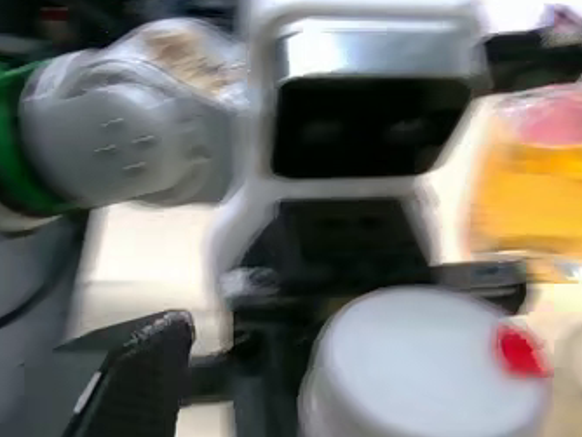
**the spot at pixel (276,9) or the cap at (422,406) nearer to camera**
The cap at (422,406)

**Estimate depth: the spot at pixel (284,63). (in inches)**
Roughly 5.2 inches

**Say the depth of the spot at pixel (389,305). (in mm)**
Roughly 116 millimeters

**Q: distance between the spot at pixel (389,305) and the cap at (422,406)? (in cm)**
Roughly 2.4 centimeters

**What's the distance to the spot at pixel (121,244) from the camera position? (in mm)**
Roughly 444 millimeters

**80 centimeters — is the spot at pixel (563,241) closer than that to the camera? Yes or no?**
Yes

